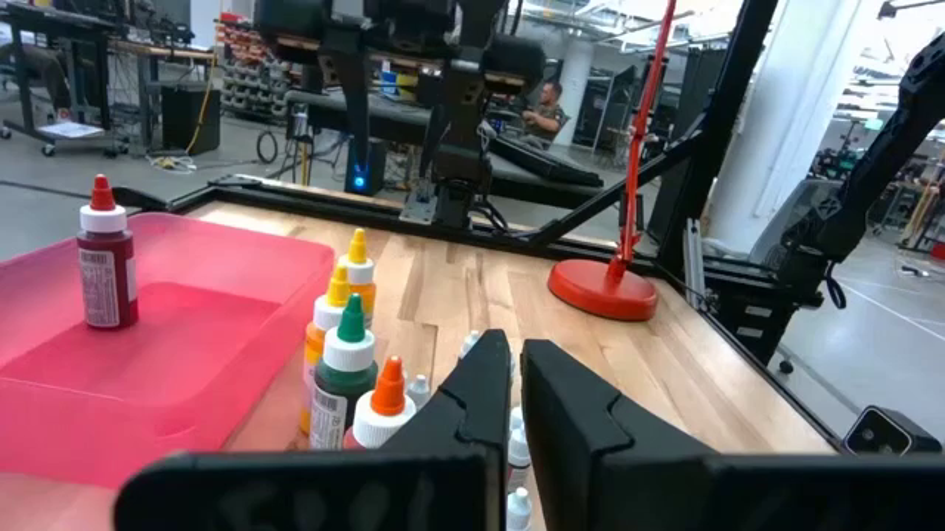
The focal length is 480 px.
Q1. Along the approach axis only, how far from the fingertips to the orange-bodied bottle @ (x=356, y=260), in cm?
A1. 17.9 cm

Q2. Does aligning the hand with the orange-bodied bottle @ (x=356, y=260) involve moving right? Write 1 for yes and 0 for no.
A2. 0

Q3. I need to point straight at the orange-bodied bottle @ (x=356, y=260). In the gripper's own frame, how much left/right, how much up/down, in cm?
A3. left: 8.4 cm / down: 3.9 cm

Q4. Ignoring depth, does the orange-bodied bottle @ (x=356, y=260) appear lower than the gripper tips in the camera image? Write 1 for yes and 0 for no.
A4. 0

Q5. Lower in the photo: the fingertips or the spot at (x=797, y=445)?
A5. the spot at (x=797, y=445)

